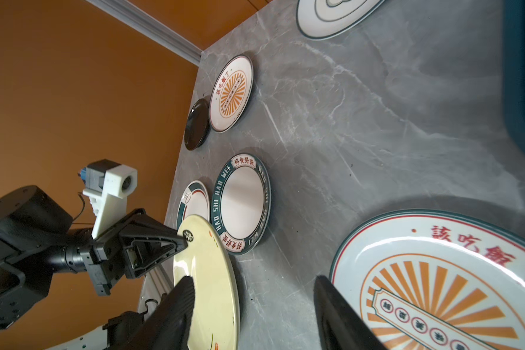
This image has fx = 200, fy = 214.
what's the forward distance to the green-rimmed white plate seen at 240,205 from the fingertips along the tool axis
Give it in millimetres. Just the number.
267
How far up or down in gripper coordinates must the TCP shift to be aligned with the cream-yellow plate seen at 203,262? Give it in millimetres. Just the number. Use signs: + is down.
100
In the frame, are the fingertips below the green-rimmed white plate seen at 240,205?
yes
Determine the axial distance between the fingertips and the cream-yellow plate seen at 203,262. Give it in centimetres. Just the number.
10
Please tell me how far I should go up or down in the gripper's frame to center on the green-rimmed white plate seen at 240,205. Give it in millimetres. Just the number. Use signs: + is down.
143
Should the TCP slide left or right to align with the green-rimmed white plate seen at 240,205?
left
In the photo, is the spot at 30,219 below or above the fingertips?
above
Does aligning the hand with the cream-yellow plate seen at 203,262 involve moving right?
no
